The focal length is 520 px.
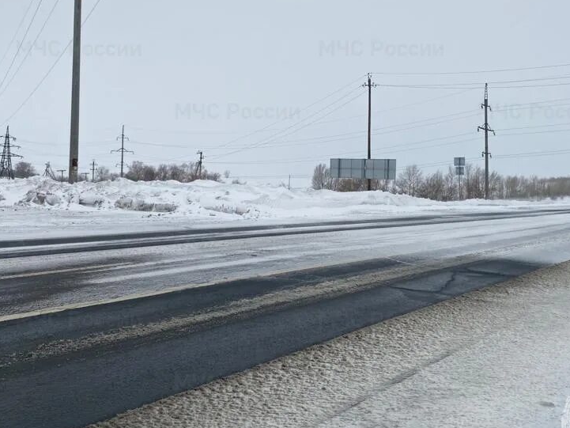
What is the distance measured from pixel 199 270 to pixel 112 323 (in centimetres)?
286

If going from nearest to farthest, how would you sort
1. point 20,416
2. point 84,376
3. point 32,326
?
point 20,416
point 84,376
point 32,326

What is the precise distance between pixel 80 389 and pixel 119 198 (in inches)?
784

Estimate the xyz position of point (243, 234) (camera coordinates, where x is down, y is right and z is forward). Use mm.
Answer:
(508, -1051, 13100)

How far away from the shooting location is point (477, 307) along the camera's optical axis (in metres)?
5.77

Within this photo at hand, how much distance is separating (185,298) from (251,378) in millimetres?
2346

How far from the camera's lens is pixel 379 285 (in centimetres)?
680

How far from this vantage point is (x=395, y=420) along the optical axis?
9.58ft

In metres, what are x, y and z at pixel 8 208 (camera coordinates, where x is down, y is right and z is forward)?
(-0.21, -11.07, 20.55)

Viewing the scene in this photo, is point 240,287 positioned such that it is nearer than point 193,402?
No

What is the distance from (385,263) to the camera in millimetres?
8591

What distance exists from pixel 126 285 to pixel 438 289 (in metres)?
3.82

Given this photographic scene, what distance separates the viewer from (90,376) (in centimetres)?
343

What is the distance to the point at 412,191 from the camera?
80697 millimetres

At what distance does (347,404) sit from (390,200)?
35.9m

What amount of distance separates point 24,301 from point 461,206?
40760 mm

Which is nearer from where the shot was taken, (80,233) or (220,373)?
(220,373)

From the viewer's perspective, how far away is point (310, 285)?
6.57 metres

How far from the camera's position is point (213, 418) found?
2.87m

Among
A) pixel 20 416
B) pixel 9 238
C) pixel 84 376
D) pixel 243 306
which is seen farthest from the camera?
pixel 9 238

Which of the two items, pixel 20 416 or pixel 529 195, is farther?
pixel 529 195

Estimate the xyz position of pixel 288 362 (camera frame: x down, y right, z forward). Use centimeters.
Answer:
(105, 2, 381)

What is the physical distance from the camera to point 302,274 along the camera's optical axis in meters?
7.33
